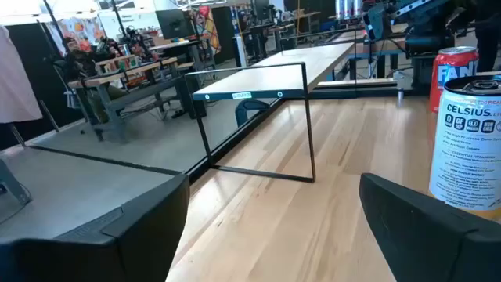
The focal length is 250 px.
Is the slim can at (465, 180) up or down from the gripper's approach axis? down
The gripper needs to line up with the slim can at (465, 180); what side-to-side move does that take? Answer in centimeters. 18.2cm right
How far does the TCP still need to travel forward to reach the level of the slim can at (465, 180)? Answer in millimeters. 105mm
